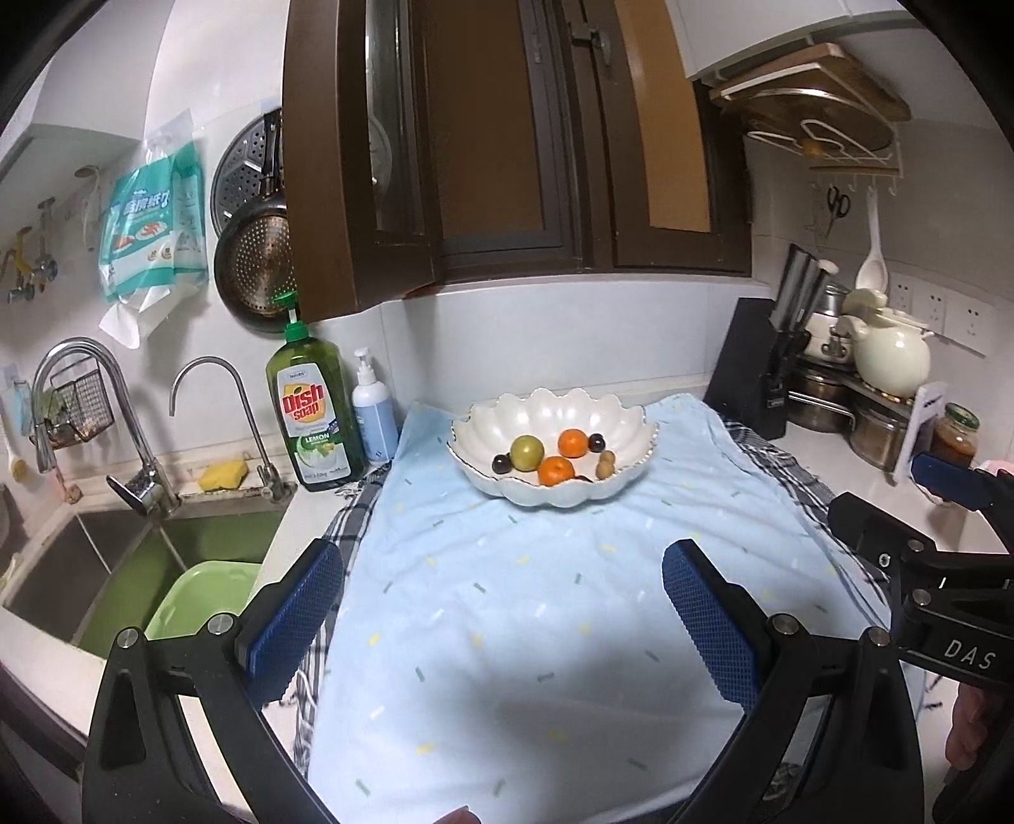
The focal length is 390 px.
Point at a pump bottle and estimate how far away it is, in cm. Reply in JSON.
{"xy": [372, 405], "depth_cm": 55.3}
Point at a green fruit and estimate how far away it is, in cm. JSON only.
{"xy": [527, 451], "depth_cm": 52.3}
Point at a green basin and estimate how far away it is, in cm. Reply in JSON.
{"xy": [203, 599], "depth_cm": 52.7}
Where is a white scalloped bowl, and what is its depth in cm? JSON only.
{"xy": [551, 412], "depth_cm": 64.0}
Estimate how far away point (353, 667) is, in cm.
27.7
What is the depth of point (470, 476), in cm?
45.9
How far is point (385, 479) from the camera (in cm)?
54.9
